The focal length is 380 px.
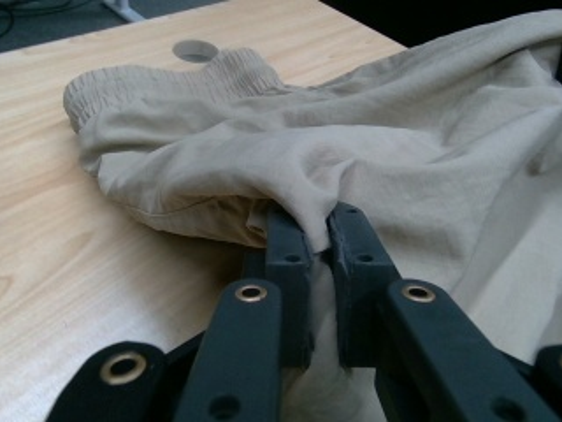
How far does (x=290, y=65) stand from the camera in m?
0.43

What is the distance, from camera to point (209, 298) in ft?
0.76

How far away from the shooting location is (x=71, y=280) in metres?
0.22

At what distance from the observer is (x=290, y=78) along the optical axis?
413mm

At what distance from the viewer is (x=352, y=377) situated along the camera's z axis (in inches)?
3.27

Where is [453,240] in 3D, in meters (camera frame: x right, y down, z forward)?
(0.049, 0.008, 0.109)

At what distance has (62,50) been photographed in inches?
14.79

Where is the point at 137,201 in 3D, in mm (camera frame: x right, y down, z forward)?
(-81, -5, 213)

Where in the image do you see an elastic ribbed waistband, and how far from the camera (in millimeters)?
[165, 80], 298 millimeters

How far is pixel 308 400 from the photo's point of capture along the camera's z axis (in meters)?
0.08

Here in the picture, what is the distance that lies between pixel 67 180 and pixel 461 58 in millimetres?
262

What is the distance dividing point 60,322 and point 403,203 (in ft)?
0.64

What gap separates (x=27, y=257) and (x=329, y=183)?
0.21 m

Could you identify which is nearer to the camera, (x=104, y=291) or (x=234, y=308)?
(x=234, y=308)

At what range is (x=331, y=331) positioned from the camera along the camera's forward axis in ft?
0.28

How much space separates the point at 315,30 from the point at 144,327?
432mm

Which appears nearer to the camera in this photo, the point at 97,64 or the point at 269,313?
the point at 269,313

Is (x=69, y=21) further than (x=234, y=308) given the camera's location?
Yes
